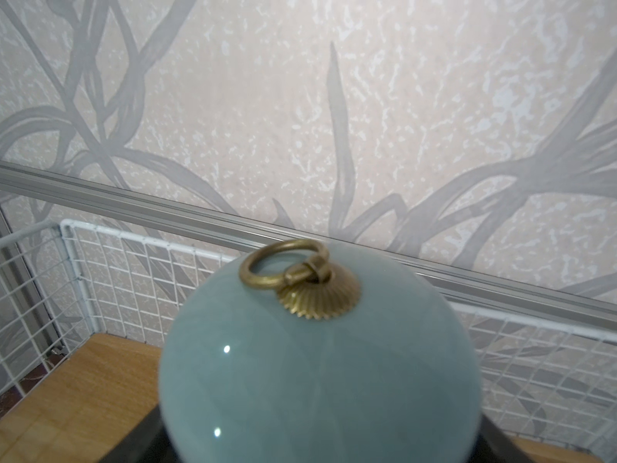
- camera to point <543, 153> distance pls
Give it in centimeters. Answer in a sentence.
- From the viewpoint of this photo, point <543, 153> is 25.4 centimeters away.
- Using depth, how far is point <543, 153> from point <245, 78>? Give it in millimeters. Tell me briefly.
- Straight-line distance, point <543, 153> to point <245, 78>: 316 millimeters.
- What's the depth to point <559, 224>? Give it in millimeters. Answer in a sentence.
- The distance from the camera to point <559, 224> is 277 millimeters.
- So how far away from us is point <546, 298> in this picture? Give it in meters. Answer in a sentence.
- The camera is separated from point <546, 298> by 0.300 meters.
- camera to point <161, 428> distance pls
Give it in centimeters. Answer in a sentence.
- The distance from the camera to point <161, 428> is 6.4 centimeters.
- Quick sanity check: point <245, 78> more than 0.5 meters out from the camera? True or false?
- false
